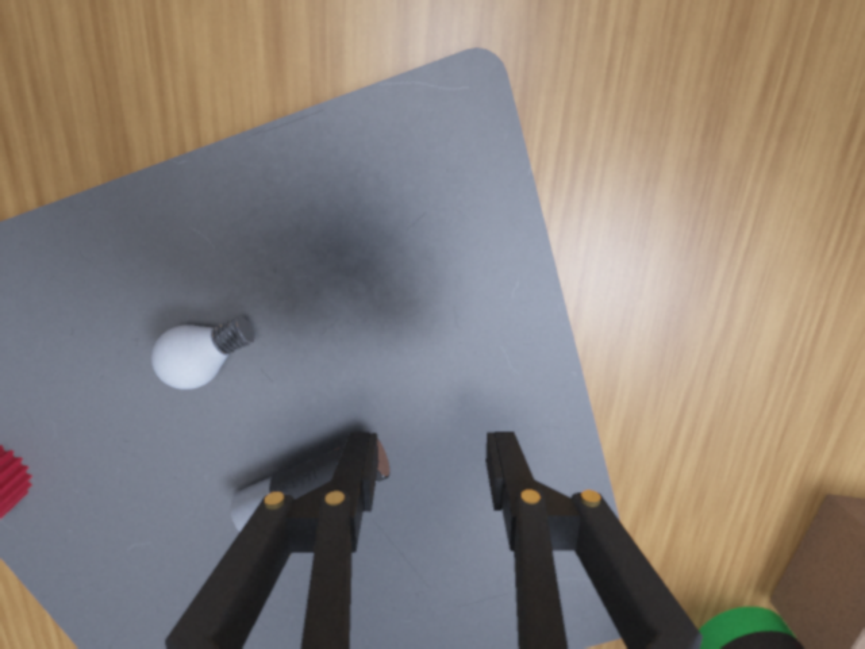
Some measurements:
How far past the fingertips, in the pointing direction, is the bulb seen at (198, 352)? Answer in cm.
Approx. 4.1cm.

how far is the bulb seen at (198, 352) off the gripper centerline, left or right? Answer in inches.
Best guess: 3.5in to the left.

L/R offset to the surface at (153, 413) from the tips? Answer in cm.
12.3cm to the left, more or less.

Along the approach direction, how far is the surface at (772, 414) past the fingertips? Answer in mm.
73mm from the fingertips.

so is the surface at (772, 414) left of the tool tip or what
No.

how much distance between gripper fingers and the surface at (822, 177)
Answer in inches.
7.4in, roughly.

